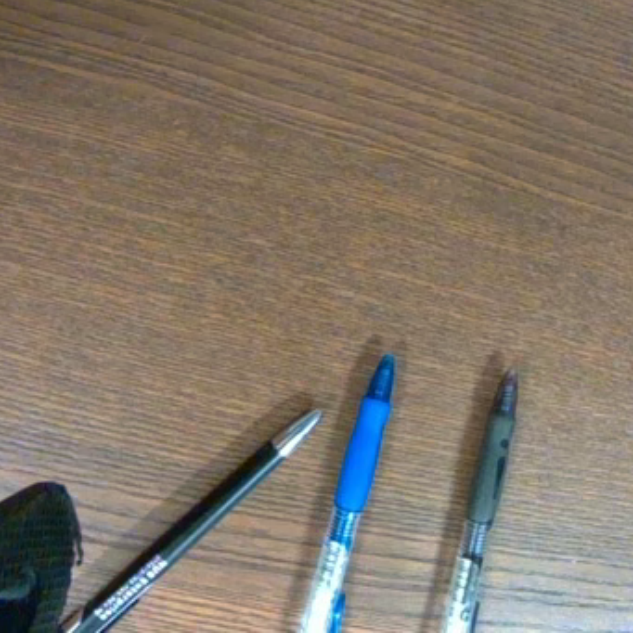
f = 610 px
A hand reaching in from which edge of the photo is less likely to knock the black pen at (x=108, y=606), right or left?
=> Right.
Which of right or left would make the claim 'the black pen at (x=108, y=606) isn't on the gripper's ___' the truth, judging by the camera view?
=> Right.
